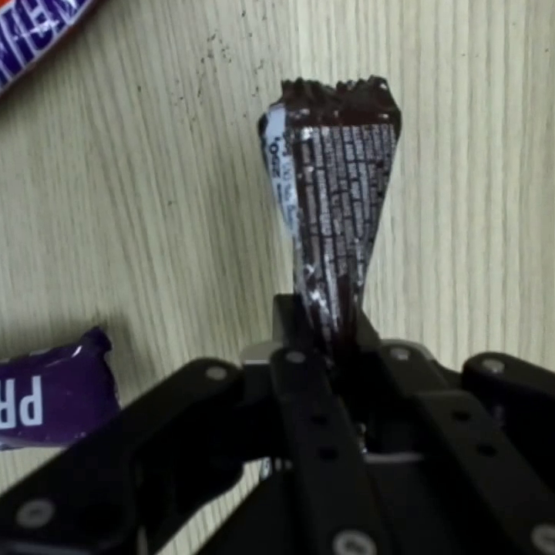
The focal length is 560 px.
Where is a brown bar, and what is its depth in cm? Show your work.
Location: (338, 200)
Opposite edges: (329, 85), (337, 347)
Size in pixels = sqrt((337 - 329)^2 + (347 - 85)^2) = 262 px
True size ≈ 6.4 cm
Distance from the camera = focal length * true size / size in pixels = 560 * 6.4 / 262 = 13.7 cm
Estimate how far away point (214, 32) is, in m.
0.201
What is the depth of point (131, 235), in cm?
21.6
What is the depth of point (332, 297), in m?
0.139
